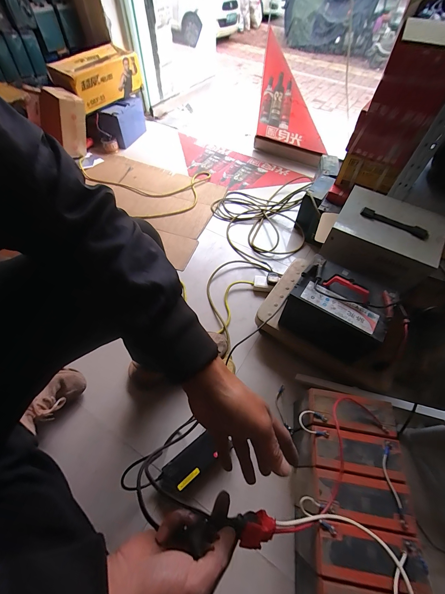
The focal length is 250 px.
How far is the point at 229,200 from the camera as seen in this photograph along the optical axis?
1.19 meters

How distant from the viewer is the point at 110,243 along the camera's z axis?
255 mm

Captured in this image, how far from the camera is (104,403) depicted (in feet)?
2.35

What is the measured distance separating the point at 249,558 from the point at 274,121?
1655 mm

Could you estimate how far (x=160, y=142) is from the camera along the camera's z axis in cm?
149.5

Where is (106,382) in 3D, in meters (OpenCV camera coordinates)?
(-0.338, 0.250, 0.741)

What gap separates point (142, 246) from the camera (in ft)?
0.89

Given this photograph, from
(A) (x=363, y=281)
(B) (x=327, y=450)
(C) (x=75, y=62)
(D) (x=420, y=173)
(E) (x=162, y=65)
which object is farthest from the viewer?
(E) (x=162, y=65)

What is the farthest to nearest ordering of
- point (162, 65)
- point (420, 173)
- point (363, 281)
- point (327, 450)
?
point (162, 65) → point (420, 173) → point (363, 281) → point (327, 450)

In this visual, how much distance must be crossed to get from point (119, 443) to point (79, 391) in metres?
0.18

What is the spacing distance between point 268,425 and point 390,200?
0.72 m

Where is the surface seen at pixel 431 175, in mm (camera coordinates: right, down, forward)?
(610, -355, 741)

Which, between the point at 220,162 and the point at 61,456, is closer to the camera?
the point at 61,456

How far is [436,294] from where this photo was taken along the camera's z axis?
0.70 m

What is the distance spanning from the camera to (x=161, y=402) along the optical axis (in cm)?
70.2

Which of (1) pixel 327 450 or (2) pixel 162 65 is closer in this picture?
(1) pixel 327 450

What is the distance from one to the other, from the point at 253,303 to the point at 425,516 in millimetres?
681

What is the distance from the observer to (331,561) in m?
0.43

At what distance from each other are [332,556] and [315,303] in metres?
0.47

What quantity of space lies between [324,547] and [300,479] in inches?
7.16

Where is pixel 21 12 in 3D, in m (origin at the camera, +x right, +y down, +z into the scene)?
(-0.868, -1.228, 1.097)

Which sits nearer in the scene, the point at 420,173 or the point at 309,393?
the point at 309,393

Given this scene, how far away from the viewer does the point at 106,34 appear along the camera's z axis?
4.075 ft
